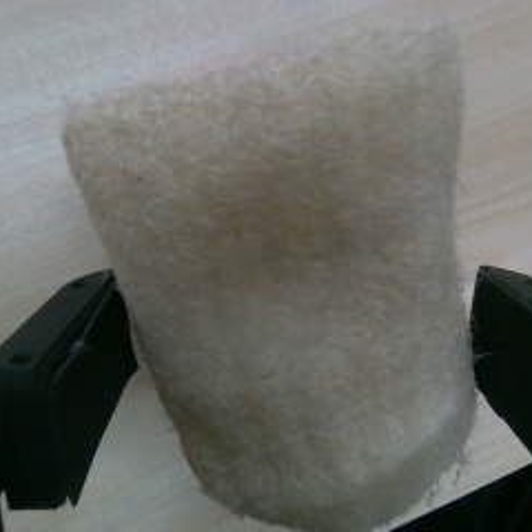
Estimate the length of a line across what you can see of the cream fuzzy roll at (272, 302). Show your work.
Physical size ≈ 4.6 cm
Edges: (139, 336), (455, 258)
Size in the image = √((455 − 139)² + (336 − 258)²) = 325 px
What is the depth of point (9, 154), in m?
0.114
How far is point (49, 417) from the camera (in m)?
0.065
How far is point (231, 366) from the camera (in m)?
0.065
